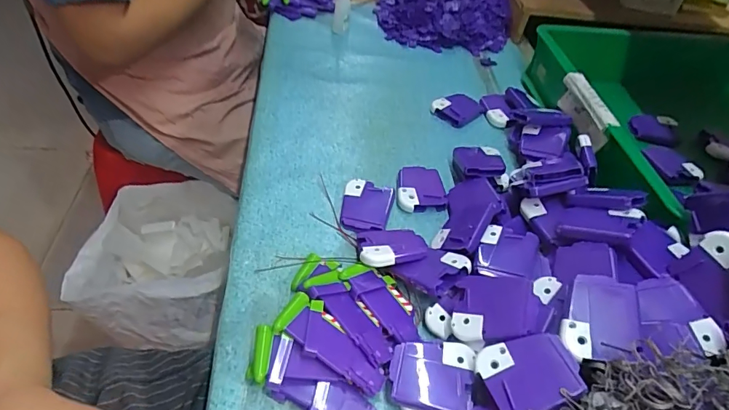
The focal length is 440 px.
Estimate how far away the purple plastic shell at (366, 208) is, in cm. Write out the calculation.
Endpoints: (341, 204), (392, 204)
Real size: about 5.2 cm
Apparent size = 392 - 341 = 51 px
Depth = focal length * real size / apparent size = 440 * 5.2 / 51 = 44.9 cm
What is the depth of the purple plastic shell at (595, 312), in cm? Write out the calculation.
Endpoints: (599, 275), (599, 360)
Real size: about 6.0 cm
Apparent size = 360 - 275 = 85 px
Depth = focal length * real size / apparent size = 440 * 6.0 / 85 = 31.1 cm
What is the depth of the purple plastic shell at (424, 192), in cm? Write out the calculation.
Endpoints: (396, 192), (446, 192)
Real size: about 5.3 cm
Apparent size = 446 - 396 = 50 px
Depth = focal length * real size / apparent size = 440 * 5.3 / 50 = 46.6 cm
